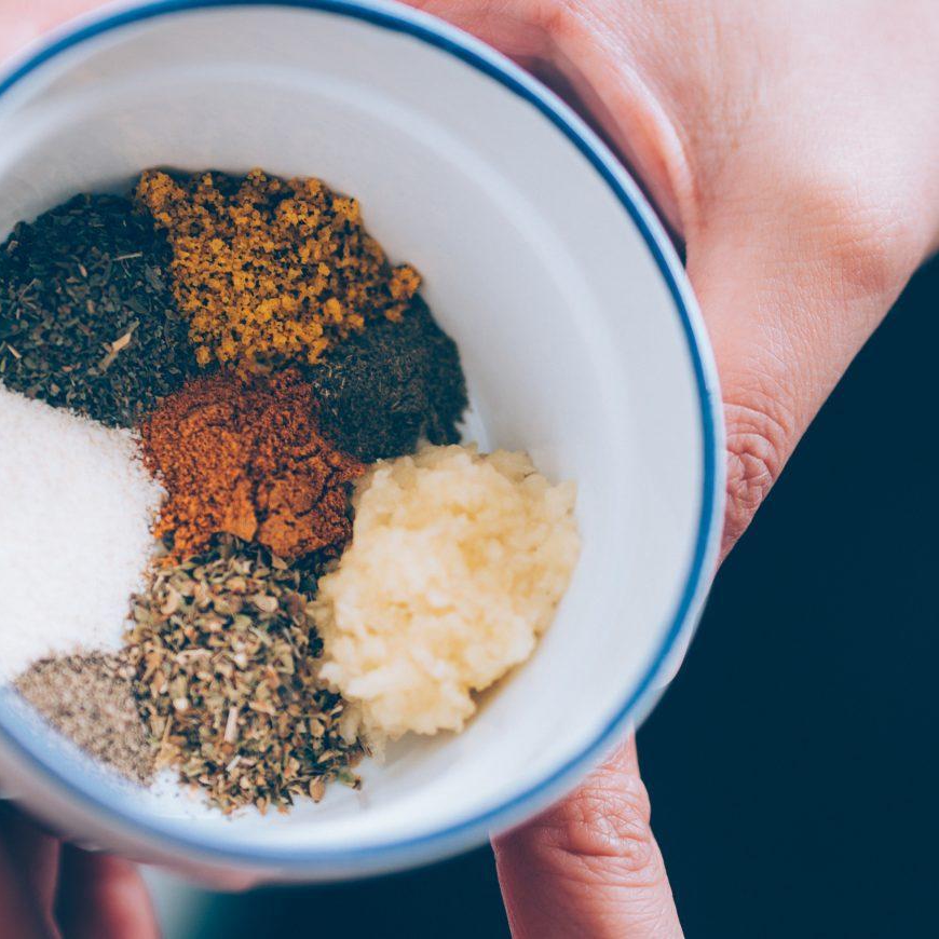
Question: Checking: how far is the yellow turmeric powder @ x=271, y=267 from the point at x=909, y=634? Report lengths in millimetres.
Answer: Roughly 139 millimetres.

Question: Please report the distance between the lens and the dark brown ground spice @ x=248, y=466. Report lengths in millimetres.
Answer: The depth is 152 millimetres.

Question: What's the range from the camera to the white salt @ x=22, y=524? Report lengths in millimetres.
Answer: The white salt @ x=22, y=524 sits about 142 millimetres away.

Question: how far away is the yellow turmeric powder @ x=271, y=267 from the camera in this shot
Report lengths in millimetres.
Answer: The yellow turmeric powder @ x=271, y=267 sits about 150 millimetres away.

